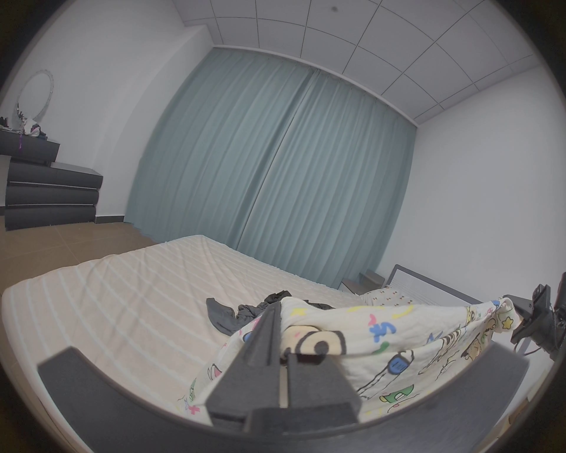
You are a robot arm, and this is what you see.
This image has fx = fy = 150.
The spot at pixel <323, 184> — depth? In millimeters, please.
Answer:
about 1586 mm
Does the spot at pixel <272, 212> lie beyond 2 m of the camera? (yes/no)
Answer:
no
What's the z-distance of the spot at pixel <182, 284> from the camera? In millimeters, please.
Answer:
about 576 mm
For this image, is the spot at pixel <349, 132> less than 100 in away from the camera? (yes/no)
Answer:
yes
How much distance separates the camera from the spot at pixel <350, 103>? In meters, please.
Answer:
about 1.518 m
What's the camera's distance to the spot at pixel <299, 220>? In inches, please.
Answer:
about 63.2 in
